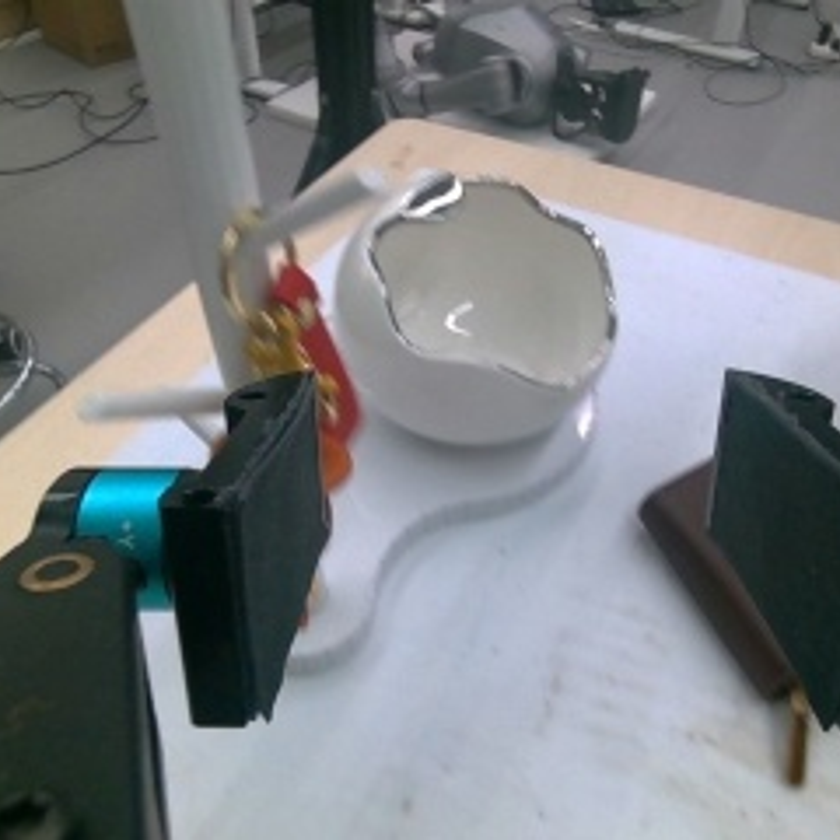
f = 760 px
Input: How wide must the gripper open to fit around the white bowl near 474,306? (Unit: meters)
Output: 0.133
